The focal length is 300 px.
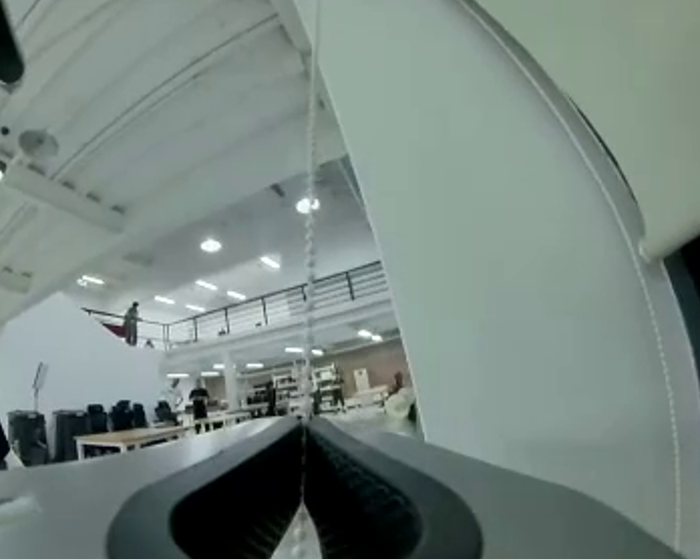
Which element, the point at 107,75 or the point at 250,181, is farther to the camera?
the point at 250,181

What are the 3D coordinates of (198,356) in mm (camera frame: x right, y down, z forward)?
(-2189, 1146, 4023)

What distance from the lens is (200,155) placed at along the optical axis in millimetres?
1669

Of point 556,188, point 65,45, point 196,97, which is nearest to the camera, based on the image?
point 556,188

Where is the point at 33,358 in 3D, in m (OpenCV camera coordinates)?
(-3.888, 1.031, 2.553)

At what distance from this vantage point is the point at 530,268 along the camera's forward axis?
0.220 meters

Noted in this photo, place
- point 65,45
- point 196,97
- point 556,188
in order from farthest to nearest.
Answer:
point 196,97 > point 65,45 > point 556,188

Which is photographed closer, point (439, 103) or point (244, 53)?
point (439, 103)

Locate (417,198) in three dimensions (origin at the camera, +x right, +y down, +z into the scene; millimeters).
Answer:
(59, -70, 258)

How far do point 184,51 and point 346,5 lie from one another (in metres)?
1.209

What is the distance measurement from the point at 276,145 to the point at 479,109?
1646 millimetres

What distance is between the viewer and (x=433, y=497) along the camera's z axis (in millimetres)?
62

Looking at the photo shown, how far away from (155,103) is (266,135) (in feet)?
2.165

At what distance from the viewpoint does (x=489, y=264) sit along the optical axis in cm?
22.9

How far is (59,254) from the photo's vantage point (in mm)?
2022

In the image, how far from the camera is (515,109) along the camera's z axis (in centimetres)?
24.4

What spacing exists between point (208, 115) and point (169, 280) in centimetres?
289.9

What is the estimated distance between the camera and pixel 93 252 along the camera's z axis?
193.5cm

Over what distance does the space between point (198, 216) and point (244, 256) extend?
1.861 meters

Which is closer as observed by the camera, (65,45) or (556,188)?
(556,188)

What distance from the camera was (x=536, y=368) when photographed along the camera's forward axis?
0.206 metres

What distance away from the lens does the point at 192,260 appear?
11.830 ft

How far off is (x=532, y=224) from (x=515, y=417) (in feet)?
0.480
